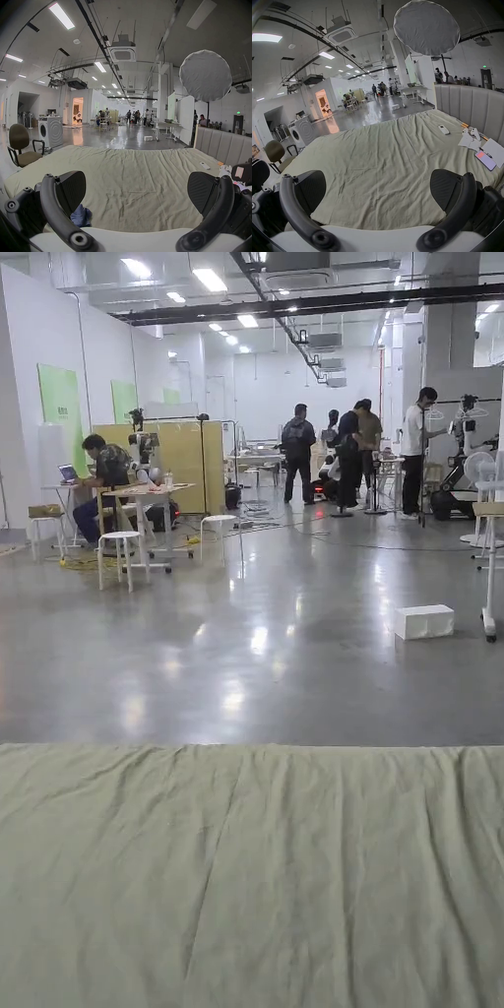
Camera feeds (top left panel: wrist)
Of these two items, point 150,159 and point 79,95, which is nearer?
point 150,159

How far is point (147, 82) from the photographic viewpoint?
7686 millimetres

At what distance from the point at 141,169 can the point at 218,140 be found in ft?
3.171

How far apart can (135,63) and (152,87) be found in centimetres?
251.9

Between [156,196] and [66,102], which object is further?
[66,102]

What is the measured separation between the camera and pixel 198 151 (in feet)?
3.390

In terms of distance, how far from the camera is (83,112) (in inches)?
282.11

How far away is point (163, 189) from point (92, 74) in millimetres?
8953

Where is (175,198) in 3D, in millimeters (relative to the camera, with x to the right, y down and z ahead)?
(270, 425, 386)

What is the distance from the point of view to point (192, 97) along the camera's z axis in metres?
2.502

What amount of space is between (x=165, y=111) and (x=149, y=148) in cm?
407.0

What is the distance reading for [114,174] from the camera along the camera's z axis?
0.670m

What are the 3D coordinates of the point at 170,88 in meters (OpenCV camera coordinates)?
(3.076, -2.720, 5.764)

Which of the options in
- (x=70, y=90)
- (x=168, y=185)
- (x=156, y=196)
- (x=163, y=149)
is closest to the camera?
(x=156, y=196)

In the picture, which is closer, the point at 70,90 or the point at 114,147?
the point at 114,147

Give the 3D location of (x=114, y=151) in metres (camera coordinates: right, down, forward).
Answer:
(-0.146, 0.322, 1.161)

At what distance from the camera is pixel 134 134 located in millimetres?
4906

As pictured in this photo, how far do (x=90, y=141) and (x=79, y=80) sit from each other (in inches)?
208.10

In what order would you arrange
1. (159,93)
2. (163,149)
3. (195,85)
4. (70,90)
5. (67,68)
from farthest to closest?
(70,90), (159,93), (67,68), (163,149), (195,85)

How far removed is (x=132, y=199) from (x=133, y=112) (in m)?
7.898

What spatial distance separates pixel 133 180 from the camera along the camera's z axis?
1.973 feet

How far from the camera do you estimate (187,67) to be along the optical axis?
98.4 cm

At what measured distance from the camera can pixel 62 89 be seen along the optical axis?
6366 mm
